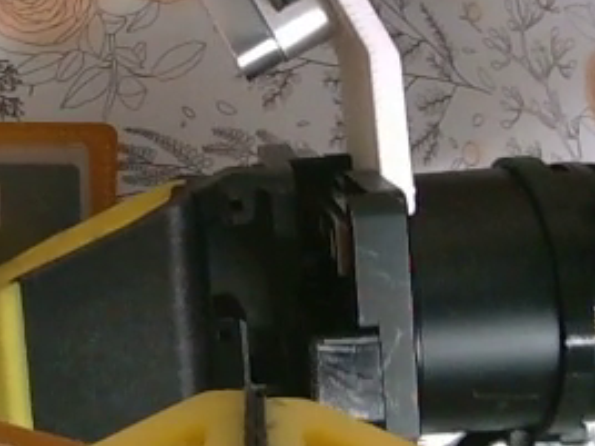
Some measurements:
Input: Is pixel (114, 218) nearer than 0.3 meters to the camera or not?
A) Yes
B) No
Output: A
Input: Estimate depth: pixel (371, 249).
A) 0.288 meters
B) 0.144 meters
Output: B
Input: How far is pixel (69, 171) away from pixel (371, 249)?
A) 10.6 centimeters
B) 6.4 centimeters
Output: A
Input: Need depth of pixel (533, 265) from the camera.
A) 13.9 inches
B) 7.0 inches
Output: B
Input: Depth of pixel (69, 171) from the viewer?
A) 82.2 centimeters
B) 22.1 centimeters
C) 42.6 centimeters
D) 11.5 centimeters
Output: B
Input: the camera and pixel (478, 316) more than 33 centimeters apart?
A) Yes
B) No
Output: B
